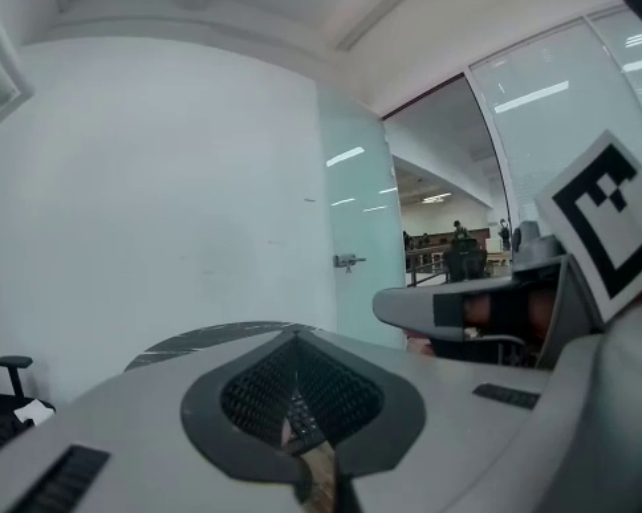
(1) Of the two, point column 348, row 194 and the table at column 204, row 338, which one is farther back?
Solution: Looks like point column 348, row 194.
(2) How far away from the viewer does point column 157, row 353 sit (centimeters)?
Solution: About 58.1cm.
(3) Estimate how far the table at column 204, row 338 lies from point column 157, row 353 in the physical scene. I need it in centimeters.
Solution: roughly 21.4cm
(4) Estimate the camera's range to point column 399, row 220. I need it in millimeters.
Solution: Its depth is about 1756mm.
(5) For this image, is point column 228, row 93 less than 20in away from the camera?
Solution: no
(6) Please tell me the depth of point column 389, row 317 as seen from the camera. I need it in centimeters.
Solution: Depth: 12.6cm.
